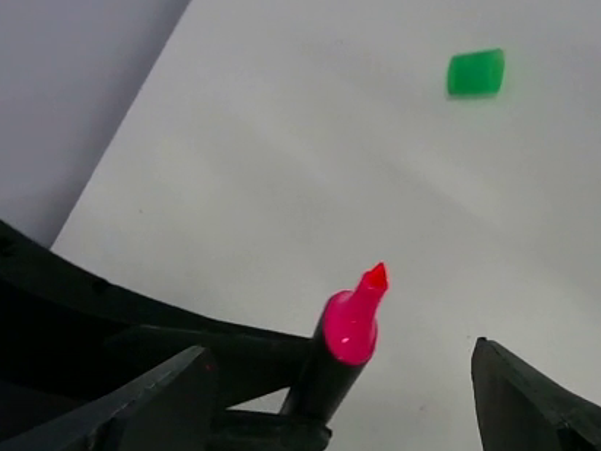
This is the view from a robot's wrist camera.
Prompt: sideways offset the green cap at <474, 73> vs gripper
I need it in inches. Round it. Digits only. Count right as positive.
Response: +3

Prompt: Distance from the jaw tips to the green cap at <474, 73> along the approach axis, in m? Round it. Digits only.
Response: 0.23

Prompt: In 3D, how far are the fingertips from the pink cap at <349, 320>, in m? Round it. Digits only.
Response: 0.01

